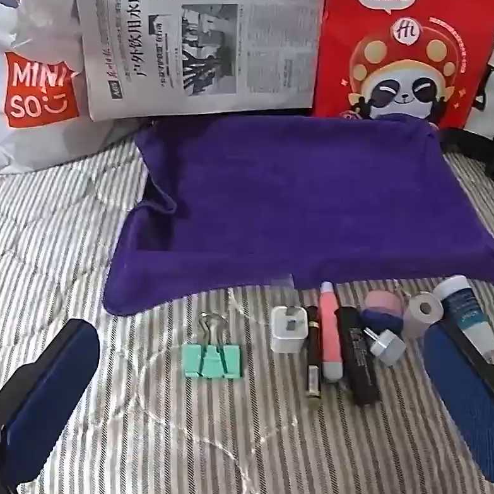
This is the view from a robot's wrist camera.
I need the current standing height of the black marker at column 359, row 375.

0.7 in

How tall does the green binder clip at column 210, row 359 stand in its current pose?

0.6 in

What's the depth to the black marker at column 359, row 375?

10.3 in

